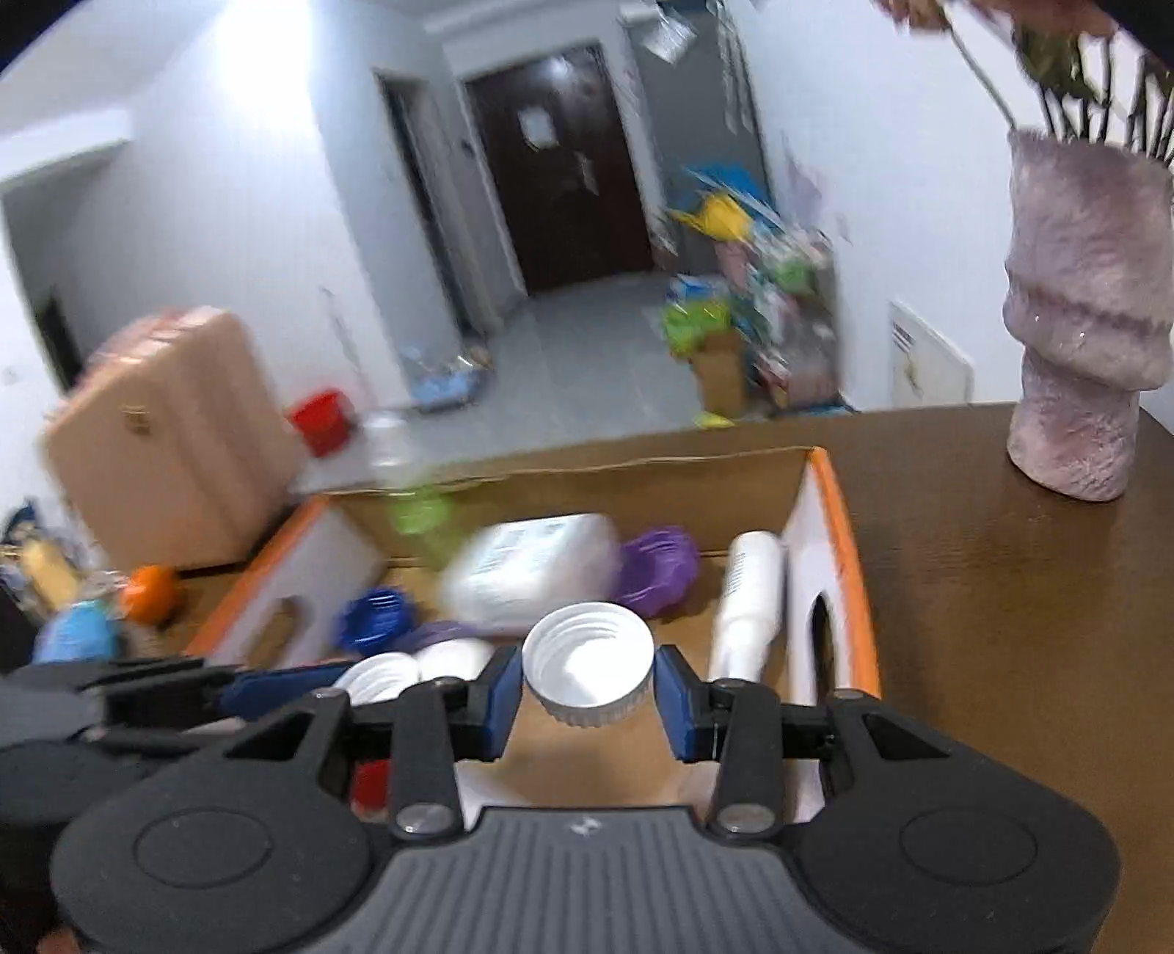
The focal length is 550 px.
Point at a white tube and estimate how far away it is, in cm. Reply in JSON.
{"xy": [748, 602], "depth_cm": 25.3}
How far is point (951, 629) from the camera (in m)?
0.233
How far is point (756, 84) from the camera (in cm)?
178.9
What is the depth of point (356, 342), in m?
2.547
